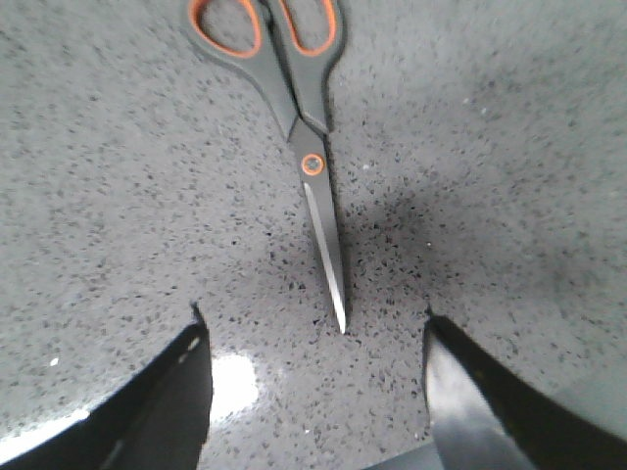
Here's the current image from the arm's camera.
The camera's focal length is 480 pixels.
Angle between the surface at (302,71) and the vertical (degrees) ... 88
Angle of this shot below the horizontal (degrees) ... 84
